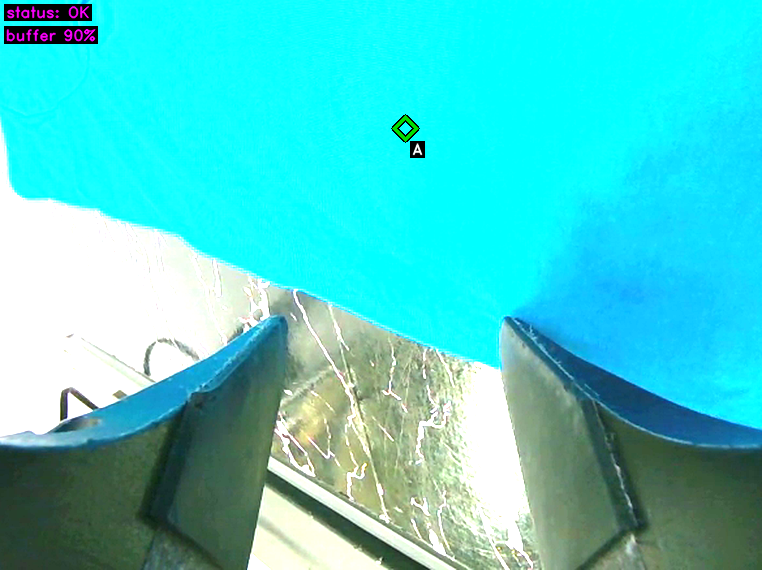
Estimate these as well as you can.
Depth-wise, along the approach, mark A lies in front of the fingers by 4.6 cm.
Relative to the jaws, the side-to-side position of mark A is 0.4 cm right.
